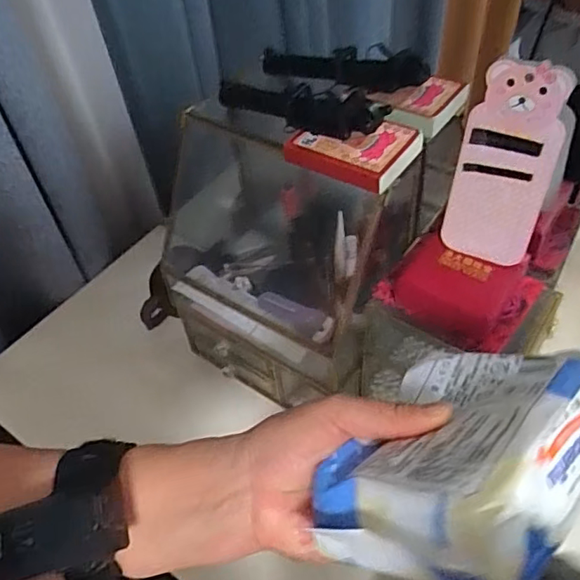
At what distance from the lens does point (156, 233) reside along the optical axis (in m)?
0.946

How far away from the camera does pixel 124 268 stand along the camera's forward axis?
862mm

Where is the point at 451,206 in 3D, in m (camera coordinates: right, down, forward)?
(0.145, -0.075, 0.502)

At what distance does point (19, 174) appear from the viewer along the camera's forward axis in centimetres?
70.0

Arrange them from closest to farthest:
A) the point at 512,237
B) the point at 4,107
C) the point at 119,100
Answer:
the point at 512,237 → the point at 4,107 → the point at 119,100

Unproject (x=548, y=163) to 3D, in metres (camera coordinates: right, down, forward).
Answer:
(0.203, -0.100, 0.441)

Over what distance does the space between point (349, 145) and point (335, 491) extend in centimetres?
32.5

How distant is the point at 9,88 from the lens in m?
0.652

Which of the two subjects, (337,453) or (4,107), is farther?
(4,107)

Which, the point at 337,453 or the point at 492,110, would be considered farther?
the point at 492,110

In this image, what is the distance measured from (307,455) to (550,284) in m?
0.361

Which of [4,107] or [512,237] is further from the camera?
[4,107]

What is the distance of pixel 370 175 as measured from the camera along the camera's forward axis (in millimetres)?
473

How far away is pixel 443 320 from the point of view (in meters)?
0.513

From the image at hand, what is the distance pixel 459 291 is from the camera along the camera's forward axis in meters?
0.500

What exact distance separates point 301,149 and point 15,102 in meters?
0.386

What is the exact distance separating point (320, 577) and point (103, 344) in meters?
0.443

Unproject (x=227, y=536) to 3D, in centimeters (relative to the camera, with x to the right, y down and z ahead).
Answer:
(-3.2, 12.7, 28.9)

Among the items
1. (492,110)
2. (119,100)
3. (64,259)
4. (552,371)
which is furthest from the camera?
(119,100)

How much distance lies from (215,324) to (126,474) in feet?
1.220

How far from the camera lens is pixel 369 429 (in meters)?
0.293

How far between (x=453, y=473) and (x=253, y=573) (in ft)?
1.421

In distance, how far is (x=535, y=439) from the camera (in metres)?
0.236
